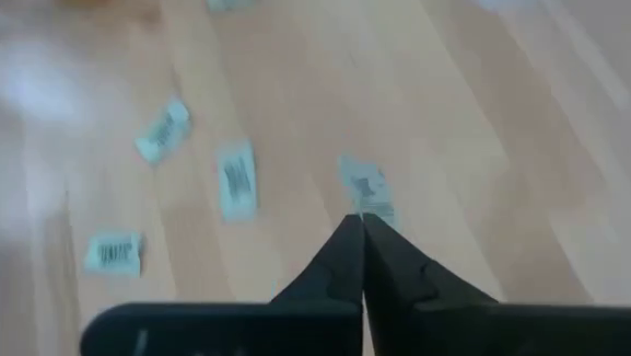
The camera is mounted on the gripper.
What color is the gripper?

Black

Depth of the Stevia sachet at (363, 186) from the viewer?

27.3 centimetres

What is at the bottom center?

It is a black gripper with its fingers pointing forward.

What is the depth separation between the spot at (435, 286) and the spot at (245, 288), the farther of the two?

21.2 centimetres

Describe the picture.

A blurry wrist-camera view shows several small pale packets scattered on a light wooden surface, with a dark gripper at the bottom.

